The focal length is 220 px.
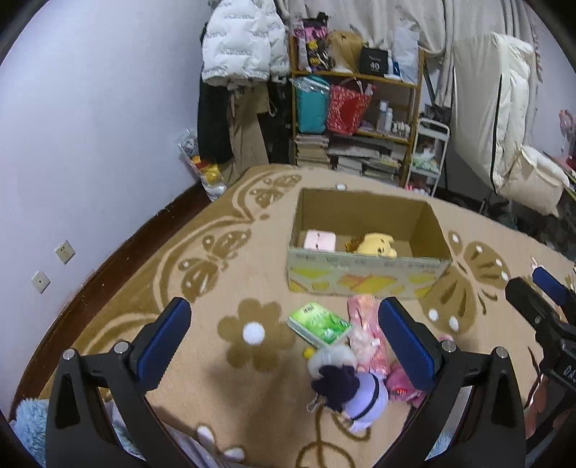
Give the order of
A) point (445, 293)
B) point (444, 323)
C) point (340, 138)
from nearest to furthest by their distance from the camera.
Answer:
point (444, 323), point (445, 293), point (340, 138)

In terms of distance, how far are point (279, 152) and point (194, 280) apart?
3.579 ft

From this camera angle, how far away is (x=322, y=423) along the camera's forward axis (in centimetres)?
20.1

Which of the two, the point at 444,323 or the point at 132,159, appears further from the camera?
the point at 132,159

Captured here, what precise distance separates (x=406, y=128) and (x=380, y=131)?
0.162 meters

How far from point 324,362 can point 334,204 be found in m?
0.266

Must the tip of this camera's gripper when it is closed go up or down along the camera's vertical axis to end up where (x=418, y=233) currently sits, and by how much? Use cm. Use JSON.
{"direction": "up", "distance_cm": 3.7}

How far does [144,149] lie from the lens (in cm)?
93.6

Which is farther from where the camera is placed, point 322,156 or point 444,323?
point 322,156

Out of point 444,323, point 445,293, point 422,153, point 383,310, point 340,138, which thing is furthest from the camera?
point 340,138

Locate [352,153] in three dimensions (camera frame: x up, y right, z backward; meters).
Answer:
(0.470, 0.393, -1.191)

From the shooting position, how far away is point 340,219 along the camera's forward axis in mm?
412

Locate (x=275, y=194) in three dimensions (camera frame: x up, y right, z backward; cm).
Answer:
(10.9, -2.6, -59.6)

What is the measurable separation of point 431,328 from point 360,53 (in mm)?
1231

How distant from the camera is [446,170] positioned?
118.6 centimetres

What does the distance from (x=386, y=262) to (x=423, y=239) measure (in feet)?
0.503

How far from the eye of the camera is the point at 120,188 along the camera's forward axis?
881 mm

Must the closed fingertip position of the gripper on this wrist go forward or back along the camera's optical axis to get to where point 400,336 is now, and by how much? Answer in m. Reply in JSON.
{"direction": "back", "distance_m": 0.051}

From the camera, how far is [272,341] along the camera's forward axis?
0.967ft

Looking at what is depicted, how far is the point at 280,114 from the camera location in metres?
1.213

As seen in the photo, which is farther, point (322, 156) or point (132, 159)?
point (322, 156)

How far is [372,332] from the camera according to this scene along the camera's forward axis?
10.90 inches

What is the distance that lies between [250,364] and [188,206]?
1284mm

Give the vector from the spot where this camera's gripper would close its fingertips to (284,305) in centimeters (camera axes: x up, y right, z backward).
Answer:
(-7.7, -0.1, -21.1)

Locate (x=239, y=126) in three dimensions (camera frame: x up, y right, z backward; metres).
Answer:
(0.602, -0.255, -1.121)

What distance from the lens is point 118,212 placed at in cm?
90.6

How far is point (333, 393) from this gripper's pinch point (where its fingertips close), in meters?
0.158
